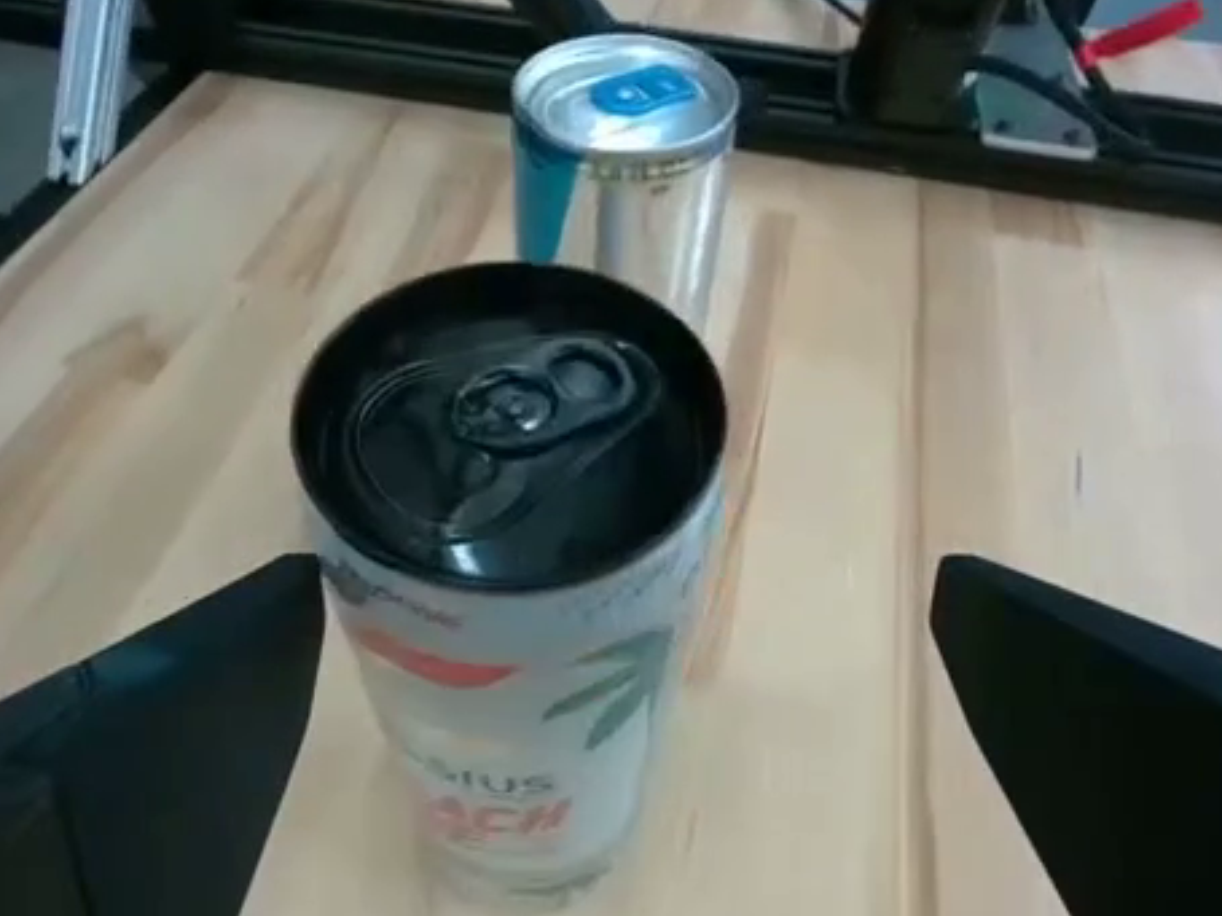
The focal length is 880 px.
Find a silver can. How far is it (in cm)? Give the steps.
Location: (624, 98)
Edges: (516, 161), (726, 189)
Size in the image = √((726 − 516)² + (189 − 161)²) = 212 px
True size ≈ 4.9 cm
Distance from the camera = focal length × true size ÷ size in the image = 880 × 4.9 ÷ 212 = 20.3 cm
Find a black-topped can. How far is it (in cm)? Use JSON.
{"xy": [506, 433], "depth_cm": 10.8}
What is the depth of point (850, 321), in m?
0.350
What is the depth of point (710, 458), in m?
0.105
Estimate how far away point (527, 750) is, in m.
0.122
